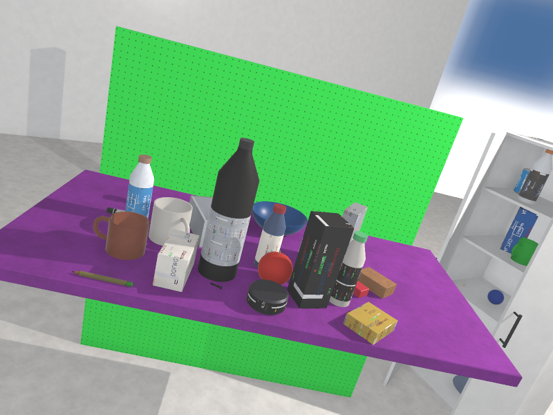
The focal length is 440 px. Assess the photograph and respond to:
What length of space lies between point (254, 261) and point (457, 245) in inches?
49.42

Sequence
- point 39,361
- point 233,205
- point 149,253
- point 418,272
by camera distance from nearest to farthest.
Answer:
1. point 233,205
2. point 149,253
3. point 418,272
4. point 39,361

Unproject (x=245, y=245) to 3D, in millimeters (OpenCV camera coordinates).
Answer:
(-81, 99, 1156)

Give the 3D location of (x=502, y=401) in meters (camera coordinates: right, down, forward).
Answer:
(0.878, 0.752, 1.705)

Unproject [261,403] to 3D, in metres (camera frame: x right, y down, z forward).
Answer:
(-0.059, 0.780, 1.749)

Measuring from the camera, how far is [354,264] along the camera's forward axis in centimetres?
95.3

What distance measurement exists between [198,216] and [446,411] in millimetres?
1567

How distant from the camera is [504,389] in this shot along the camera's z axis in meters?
1.681

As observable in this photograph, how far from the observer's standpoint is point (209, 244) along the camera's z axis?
0.938 m

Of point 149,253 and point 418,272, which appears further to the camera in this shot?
point 418,272

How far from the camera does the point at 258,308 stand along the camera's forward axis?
34.89 inches

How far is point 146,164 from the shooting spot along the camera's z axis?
1.059 meters

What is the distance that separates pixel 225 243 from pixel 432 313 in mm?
539

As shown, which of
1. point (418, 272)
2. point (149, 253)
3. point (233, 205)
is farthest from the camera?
point (418, 272)

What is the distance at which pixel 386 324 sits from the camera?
92.0 centimetres

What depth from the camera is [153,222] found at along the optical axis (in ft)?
3.417

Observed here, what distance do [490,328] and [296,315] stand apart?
1.659 meters

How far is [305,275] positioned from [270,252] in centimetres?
11.0

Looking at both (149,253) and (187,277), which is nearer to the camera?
(187,277)

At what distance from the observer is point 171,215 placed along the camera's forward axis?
1.017 m

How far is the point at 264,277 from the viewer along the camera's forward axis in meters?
0.976

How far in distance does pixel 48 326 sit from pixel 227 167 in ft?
4.618
